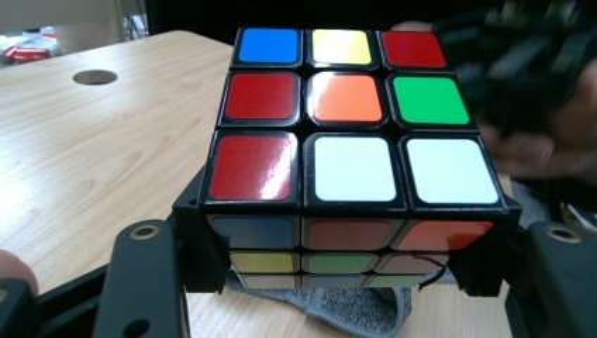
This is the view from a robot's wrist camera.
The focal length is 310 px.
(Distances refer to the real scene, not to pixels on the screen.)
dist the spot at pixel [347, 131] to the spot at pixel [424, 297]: 197 mm
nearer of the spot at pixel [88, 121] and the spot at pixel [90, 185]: the spot at pixel [90, 185]
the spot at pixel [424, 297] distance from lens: 219 mm
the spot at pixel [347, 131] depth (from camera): 70 mm
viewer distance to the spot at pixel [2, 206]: 219 mm
